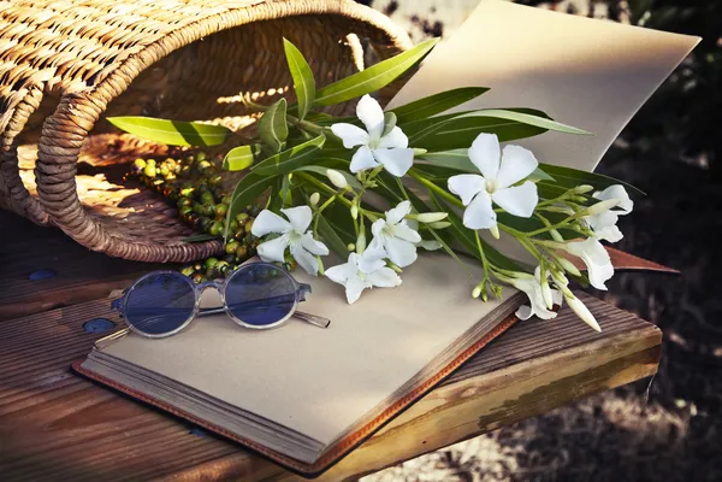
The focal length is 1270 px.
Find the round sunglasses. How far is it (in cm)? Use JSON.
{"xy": [237, 297], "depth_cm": 87.8}
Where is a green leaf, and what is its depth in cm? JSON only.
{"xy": [481, 123], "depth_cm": 92.4}
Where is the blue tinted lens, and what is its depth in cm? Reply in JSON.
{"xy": [160, 304], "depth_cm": 87.0}
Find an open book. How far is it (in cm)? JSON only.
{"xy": [312, 363], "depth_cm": 82.4}
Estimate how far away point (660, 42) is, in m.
0.981
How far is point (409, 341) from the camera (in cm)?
84.5
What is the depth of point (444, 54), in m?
1.087
